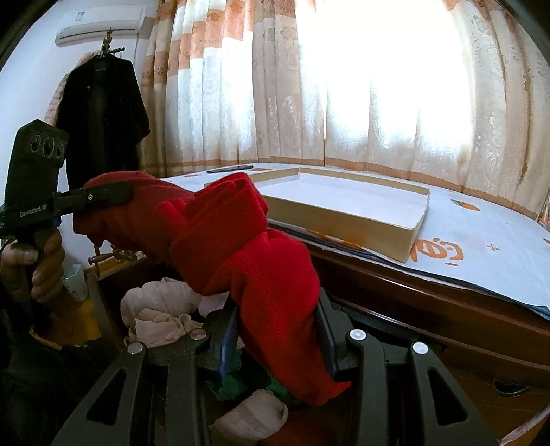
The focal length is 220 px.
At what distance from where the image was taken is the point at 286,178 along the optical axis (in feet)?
1.581

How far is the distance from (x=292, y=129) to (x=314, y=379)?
0.851m

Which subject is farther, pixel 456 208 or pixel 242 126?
pixel 242 126

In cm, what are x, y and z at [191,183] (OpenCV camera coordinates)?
(-21.9, -10.7, 53.8)

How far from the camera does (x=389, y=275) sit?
15.1cm

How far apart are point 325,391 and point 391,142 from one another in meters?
0.701

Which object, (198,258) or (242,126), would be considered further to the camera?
(242,126)

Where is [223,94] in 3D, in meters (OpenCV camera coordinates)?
(-0.249, -0.624, 0.894)

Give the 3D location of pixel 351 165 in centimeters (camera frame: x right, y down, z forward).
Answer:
(26.9, -20.7, 71.4)

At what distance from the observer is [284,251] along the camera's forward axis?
0.100 metres

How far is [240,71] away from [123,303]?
3.322 ft

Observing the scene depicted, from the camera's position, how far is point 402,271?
0.146m

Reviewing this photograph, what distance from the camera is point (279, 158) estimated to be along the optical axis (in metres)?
0.908

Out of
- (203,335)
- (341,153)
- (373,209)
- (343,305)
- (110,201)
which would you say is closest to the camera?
(203,335)

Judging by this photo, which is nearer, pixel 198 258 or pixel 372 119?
pixel 198 258

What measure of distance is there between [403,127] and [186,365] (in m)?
0.734

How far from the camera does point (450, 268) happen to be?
0.447 ft

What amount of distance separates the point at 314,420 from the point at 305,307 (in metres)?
0.167

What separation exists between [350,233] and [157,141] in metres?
1.703

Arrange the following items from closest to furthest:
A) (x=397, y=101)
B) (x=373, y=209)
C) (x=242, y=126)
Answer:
(x=373, y=209)
(x=397, y=101)
(x=242, y=126)

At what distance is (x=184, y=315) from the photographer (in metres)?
0.246

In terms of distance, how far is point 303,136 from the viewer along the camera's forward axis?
2.571ft

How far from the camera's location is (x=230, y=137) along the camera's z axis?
0.972 m
